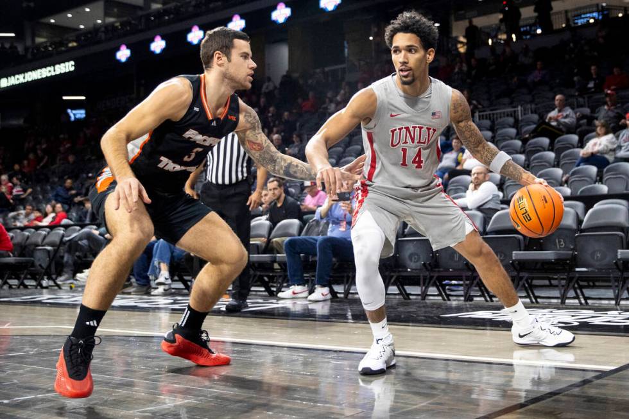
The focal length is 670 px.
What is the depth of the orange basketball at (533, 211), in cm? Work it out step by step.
Endpoints: (509, 211), (564, 211)
Physical span ≈ 30.2 cm
Span in pixels = 564 - 509 = 55 px
Depth = focal length × physical span / span in pixels = 670 × 30.2 / 55 = 367.9 cm
